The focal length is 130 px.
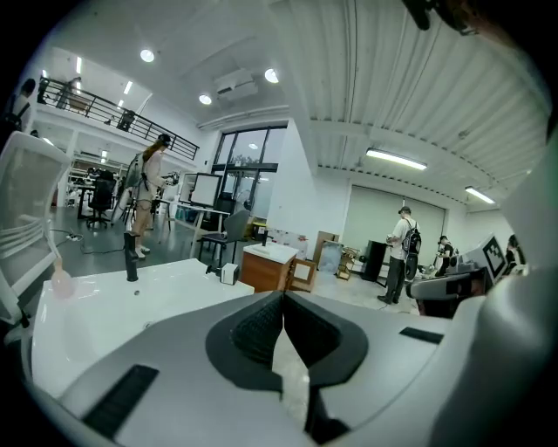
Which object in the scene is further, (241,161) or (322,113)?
(241,161)

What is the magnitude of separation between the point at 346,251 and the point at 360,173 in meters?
2.344

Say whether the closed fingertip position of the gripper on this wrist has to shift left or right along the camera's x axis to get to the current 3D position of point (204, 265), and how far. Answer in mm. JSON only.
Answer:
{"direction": "left", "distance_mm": 417}

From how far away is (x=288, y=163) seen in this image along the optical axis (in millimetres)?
4127

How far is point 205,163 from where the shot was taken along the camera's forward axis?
5.380 m

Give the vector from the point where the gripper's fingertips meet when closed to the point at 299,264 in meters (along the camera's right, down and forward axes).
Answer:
(0.214, 0.431, 1.467)

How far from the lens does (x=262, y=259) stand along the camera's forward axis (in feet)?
3.687

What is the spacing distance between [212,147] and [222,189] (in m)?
2.267

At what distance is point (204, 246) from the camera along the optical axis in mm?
2321

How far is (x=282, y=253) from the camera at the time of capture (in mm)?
1288

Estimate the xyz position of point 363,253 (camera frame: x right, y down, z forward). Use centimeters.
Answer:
(238.5, 81.9, 346.4)

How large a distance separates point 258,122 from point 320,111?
4.039 m

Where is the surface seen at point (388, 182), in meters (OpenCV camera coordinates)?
(3.195, -1.304, 3.212)

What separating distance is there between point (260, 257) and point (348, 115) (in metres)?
2.387

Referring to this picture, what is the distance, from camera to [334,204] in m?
3.706

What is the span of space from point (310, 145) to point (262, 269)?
8.111ft

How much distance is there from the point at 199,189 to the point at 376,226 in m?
4.311

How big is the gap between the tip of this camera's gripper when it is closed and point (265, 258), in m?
1.042

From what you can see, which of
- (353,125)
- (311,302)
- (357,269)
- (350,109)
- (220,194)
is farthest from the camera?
(357,269)

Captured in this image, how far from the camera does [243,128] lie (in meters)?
5.108

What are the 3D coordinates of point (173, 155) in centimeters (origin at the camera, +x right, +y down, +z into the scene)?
(-476.7, -307.6, 445.5)

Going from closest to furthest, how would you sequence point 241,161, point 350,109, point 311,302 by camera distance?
point 311,302, point 350,109, point 241,161

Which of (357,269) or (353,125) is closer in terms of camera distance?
(353,125)

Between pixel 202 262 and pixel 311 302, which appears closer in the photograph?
pixel 311 302

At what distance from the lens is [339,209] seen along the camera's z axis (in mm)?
3661

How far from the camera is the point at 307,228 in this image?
391.2 cm

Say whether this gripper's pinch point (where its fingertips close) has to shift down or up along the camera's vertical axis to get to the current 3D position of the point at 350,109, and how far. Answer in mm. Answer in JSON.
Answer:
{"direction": "up", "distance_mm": 1765}
